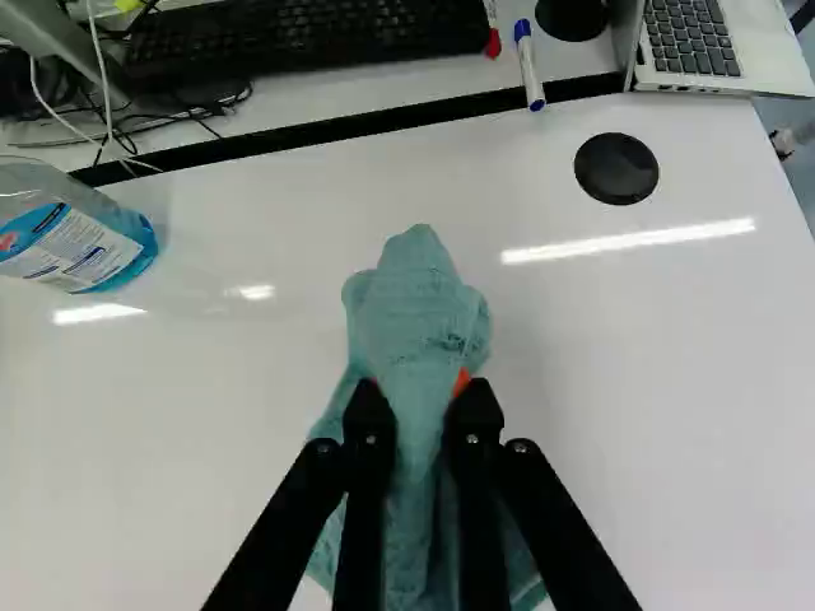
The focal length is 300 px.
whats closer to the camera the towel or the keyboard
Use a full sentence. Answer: The nearer to the camera, of the towel and the keyboard, is the towel.
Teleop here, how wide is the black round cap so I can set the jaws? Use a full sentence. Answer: The black round cap is approximately 3.6 inches in width.
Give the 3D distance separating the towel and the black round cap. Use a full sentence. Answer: Going straight from the towel to the black round cap covers 13.1 inches.
